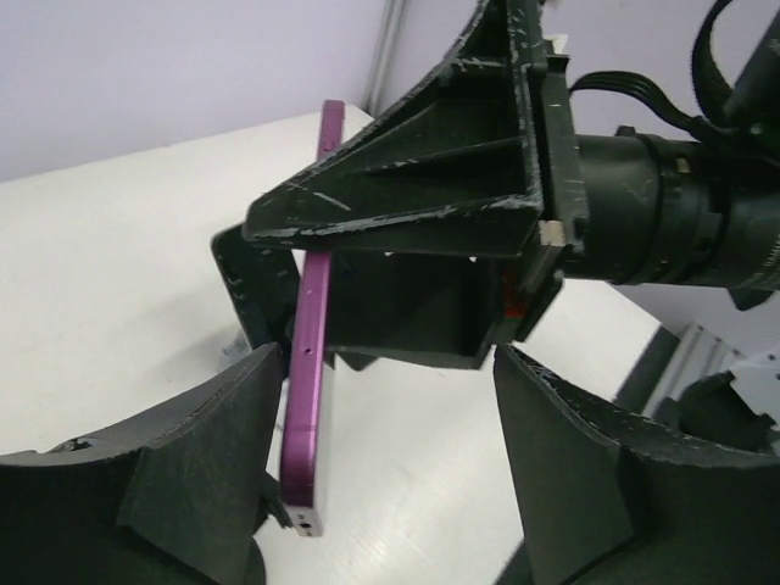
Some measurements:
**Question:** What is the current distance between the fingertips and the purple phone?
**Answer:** That's about 4.6 centimetres.

